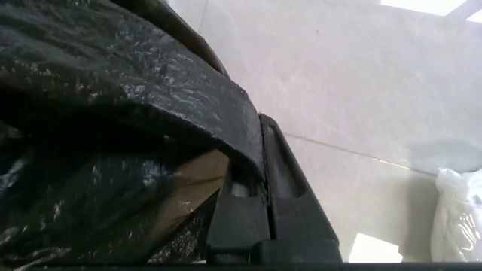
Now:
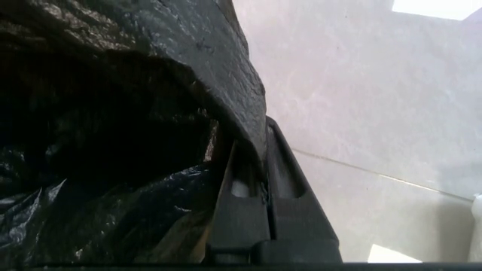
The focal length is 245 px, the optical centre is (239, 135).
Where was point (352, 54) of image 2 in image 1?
[330, 38]
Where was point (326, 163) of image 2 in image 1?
[305, 143]
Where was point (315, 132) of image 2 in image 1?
[295, 113]
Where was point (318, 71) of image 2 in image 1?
[298, 54]
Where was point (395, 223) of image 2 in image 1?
[368, 198]
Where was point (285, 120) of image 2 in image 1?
[267, 102]
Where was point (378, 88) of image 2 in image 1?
[354, 71]
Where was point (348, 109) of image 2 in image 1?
[326, 91]
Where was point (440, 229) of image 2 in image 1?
[410, 203]
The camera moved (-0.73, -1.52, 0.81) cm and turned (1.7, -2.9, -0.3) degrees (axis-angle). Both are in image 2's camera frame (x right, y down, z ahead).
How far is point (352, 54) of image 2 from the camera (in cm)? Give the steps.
Same point in image 1: (330, 38)
Lens distortion: small
Corrected for the turn = (330, 38) rotated by (-1.7, 2.9, 0.3) degrees = (344, 45)
Parallax in y = 45 - 54 = -9 px, too small to triangulate
Estimated depth ≈ 31.5 cm
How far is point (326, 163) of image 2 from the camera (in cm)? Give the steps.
Same point in image 1: (305, 143)
Lens distortion: small
Corrected for the turn = (305, 143) rotated by (-1.7, 2.9, 0.3) degrees = (319, 151)
Parallax in y = 151 - 163 = -12 px
Pixels from centre = 151 - 135 = 16 px
Depth = (focal length * move down - pixels from centre * move ahead) / parallax = (245 * (-1.52) - 16 * 0.81) / (-12) = (-372.4 - 12.96) / (-12) = -385.36 / (-12) = 32.1 cm
